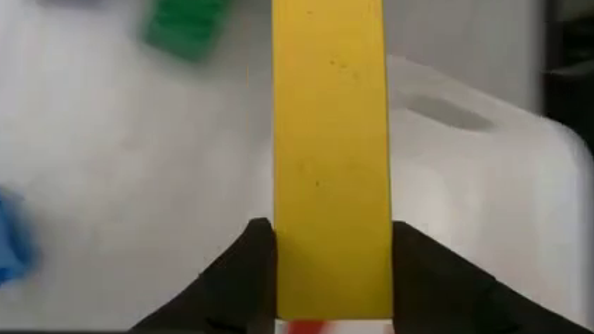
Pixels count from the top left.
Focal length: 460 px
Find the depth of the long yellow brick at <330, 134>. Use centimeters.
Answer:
9.6
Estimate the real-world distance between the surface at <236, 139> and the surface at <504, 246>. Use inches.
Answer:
5.9
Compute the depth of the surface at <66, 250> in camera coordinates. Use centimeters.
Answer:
18.1
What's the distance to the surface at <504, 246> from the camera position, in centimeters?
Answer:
24.1
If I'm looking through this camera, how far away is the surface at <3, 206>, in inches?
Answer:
6.2
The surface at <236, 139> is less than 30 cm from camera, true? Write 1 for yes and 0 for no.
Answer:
1
